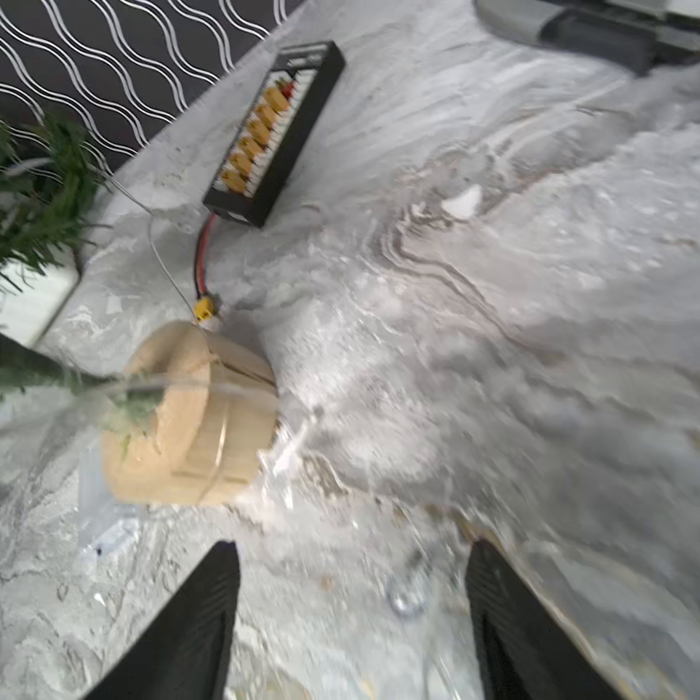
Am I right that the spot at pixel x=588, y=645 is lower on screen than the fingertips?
yes

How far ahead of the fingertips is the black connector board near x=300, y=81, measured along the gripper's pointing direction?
29.9 cm

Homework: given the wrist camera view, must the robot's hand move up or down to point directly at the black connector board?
up

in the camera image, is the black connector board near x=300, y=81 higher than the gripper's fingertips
yes

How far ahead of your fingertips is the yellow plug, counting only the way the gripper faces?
20.7 cm

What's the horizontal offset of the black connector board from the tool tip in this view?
left: 4.9 cm

